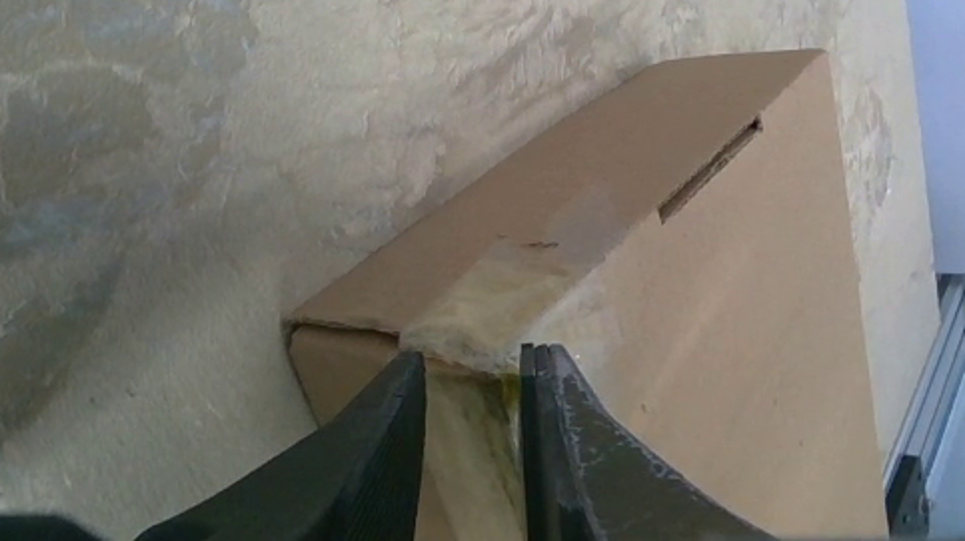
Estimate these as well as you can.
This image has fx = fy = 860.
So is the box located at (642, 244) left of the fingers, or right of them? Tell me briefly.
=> Right, that's it.
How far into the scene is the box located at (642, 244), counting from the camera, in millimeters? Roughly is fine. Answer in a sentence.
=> I'd estimate 183mm.
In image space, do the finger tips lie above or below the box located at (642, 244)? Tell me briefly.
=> In the picture, the finger tips are below the box located at (642, 244).
